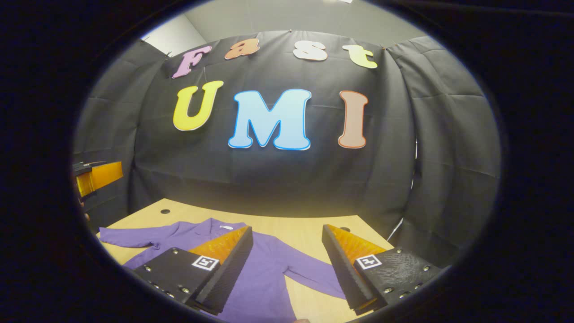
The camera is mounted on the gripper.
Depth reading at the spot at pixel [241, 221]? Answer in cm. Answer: 54.3 centimeters
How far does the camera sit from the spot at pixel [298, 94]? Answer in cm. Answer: 54.2 centimeters
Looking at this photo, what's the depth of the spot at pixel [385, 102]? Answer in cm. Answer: 54.6 centimeters
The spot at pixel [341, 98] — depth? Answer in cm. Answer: 55.1 centimeters
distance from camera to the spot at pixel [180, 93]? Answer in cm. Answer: 55.5 centimeters
